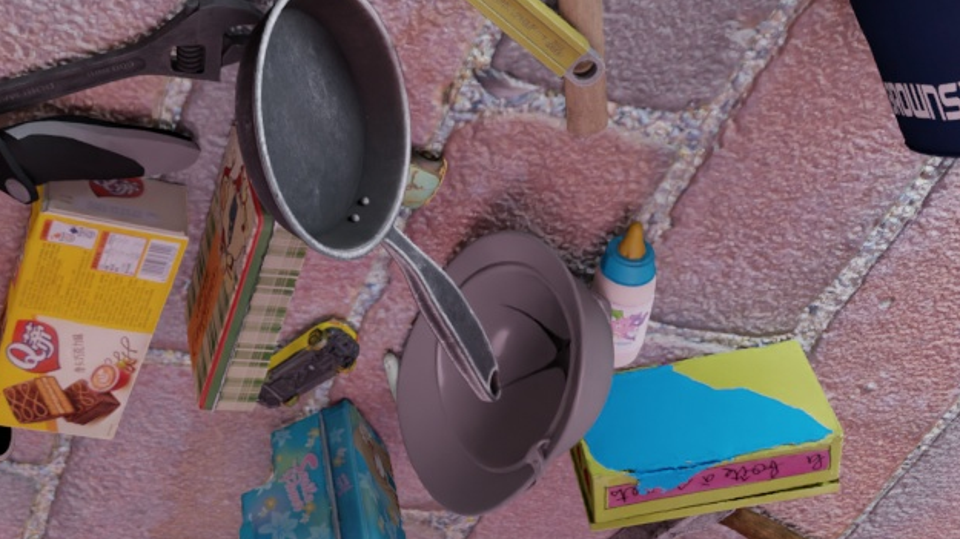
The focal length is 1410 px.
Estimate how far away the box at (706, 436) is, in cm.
123.2
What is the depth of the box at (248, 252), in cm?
103.7
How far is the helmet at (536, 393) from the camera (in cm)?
113.4
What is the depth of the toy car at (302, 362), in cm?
117.4
